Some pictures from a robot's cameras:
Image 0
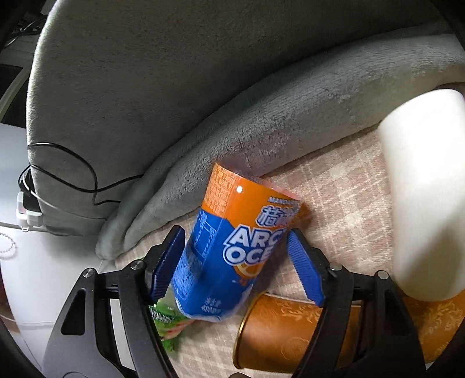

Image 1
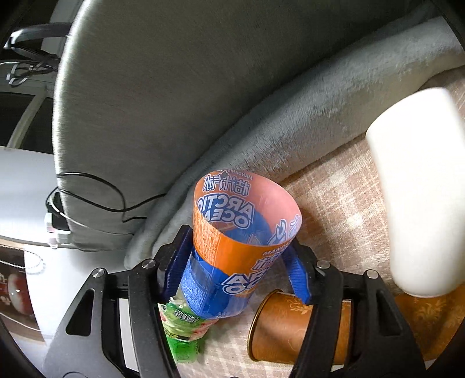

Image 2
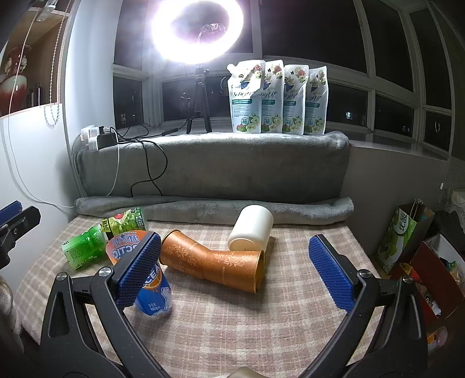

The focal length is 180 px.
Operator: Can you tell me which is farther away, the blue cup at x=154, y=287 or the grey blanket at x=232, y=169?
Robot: grey blanket
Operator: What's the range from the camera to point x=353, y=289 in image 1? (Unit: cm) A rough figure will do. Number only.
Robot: 6
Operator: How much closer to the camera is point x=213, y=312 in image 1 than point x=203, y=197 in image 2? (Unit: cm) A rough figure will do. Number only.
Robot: 35
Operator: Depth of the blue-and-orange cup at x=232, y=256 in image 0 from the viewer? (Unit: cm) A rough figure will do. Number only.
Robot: 9
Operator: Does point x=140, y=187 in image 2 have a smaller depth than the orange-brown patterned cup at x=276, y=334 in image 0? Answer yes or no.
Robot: No.
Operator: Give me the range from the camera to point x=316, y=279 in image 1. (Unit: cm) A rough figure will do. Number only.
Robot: 7
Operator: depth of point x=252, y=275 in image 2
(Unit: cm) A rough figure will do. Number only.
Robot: 22
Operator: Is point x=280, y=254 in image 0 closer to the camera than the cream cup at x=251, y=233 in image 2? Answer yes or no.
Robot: Yes.
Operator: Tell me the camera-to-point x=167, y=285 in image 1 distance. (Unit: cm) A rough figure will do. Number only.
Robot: 7
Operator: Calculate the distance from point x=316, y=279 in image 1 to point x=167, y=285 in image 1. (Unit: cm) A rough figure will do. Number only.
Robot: 7
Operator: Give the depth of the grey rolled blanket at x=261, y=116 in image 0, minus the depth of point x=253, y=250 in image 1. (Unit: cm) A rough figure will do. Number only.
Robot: 3
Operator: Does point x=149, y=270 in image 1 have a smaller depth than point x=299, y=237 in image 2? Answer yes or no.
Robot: Yes.
